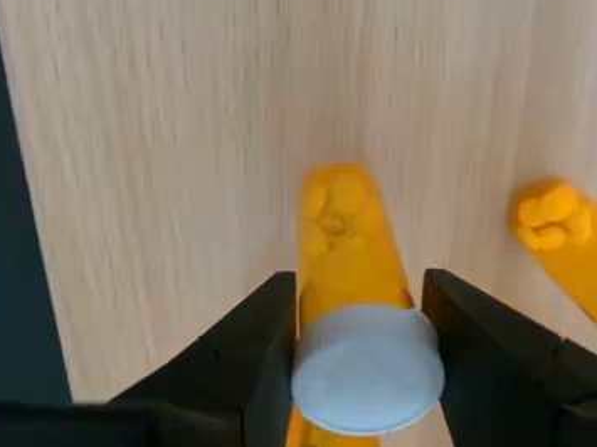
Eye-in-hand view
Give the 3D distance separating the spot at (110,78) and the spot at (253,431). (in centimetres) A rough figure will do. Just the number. 10
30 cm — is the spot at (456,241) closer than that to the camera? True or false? true
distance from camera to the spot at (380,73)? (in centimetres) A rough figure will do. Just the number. 14
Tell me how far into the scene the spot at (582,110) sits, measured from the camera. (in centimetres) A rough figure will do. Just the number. 14
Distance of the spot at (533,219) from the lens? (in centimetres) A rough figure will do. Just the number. 15
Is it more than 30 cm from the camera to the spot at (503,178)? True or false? false
